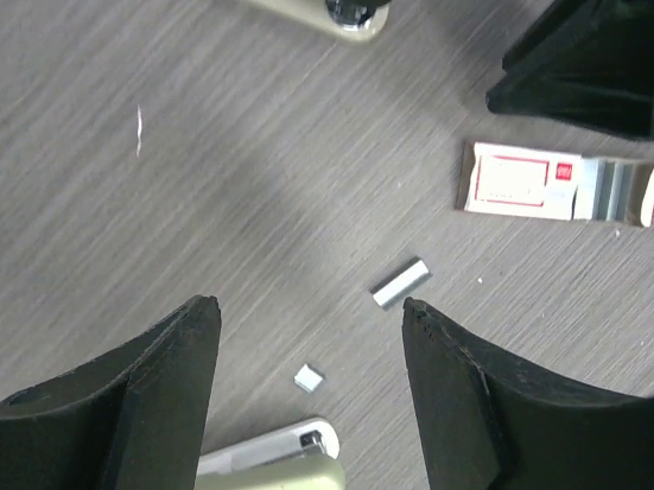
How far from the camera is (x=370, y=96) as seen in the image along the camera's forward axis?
0.26 meters

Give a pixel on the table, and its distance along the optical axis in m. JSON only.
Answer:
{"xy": [259, 199], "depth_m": 0.261}

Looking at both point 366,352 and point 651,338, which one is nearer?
point 366,352

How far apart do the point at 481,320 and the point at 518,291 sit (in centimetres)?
3.0

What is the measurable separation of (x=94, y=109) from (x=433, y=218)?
197 mm

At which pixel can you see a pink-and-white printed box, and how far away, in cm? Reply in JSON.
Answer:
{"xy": [554, 185], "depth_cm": 27.2}

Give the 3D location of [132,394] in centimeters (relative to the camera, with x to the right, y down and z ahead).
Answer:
(-3.3, 2.6, 7.9)

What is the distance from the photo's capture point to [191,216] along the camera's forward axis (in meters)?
0.26

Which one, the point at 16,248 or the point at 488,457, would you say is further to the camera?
the point at 16,248

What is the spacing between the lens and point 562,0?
0.22 meters

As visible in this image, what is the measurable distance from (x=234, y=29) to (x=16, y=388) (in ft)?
0.76

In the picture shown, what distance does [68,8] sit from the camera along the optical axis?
234 millimetres

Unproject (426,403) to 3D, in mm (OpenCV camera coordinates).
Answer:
(25, 40, 117)

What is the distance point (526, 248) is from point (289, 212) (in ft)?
0.48

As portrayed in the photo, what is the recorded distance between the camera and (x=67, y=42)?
0.24m

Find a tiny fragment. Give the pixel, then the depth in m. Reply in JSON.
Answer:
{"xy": [310, 376], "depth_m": 0.277}

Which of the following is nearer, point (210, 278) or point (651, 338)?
point (210, 278)

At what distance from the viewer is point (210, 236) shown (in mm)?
260

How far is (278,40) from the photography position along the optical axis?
0.824 ft

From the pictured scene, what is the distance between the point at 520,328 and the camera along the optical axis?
295 mm
